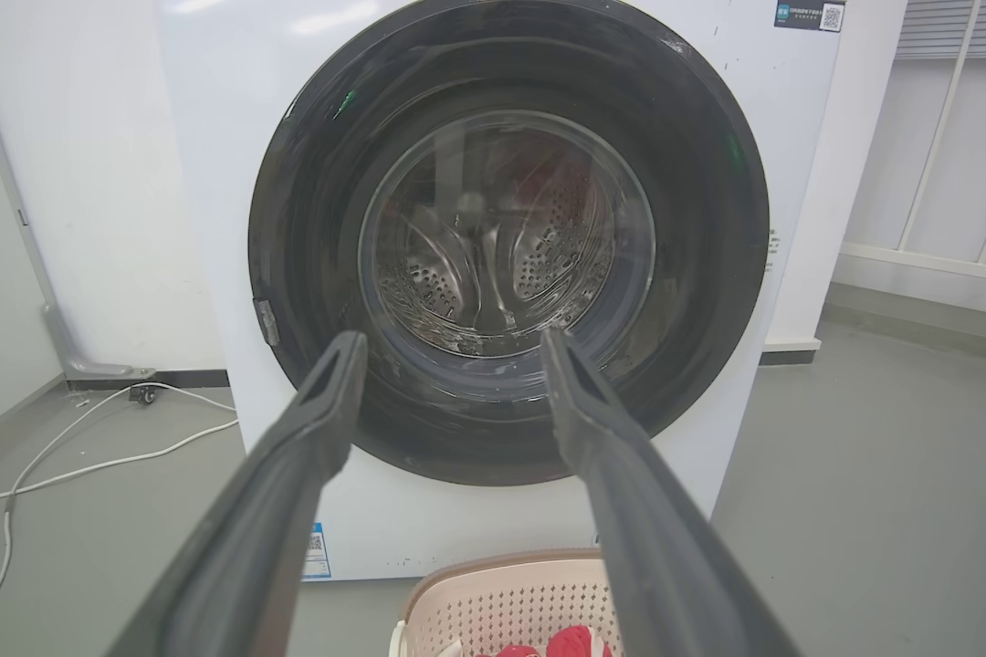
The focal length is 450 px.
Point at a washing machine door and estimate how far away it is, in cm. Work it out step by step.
Location: (702, 229)
Edges: (248, 243), (766, 243)
Apparent size = 766 - 248 = 518 px
Real size: about 47.8 cm
Distance from the camera = focal length * real size / apparent size = 450 * 47.8 / 518 = 41.5 cm
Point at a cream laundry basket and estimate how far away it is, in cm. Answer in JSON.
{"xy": [511, 585], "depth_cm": 53.5}
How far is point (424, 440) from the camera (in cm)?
50.2
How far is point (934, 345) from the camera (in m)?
1.277
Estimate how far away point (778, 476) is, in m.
0.840
